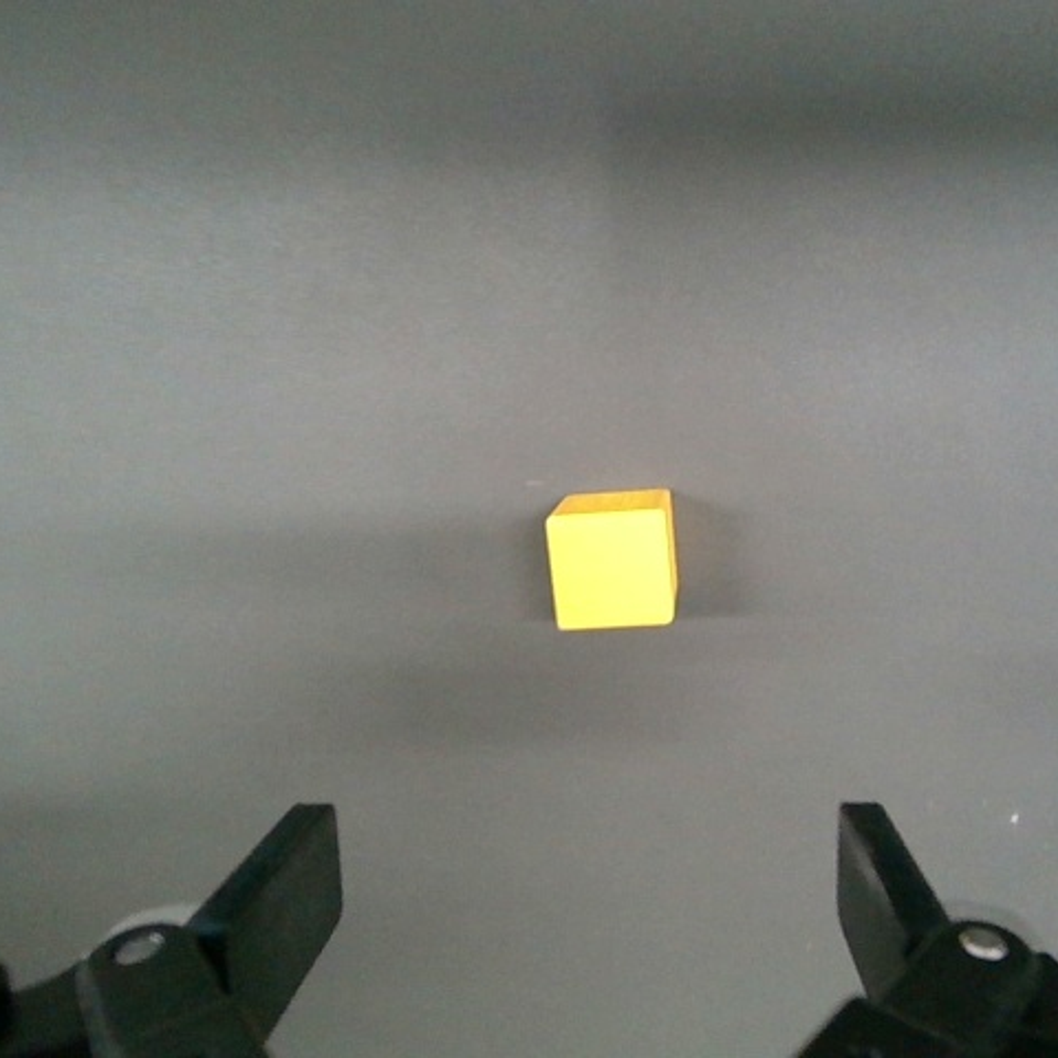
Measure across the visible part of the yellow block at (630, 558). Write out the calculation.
True size ≈ 5.3 cm
Edges: (548, 564), (676, 556)
Apparent size = √((676 − 548)² + (564 − 556)²) = 128 px
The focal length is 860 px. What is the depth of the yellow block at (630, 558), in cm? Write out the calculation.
Depth = focal length × true size / apparent size = 860 × 5.3 / 128 = 35.6 cm
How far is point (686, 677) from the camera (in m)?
0.42
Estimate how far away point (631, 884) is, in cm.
44.4
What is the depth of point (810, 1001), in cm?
45.1
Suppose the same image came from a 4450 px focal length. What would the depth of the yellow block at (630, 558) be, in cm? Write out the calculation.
Depth = focal length × true size / apparent size = 4450 × 5.3 / 128 = 184.3 cm
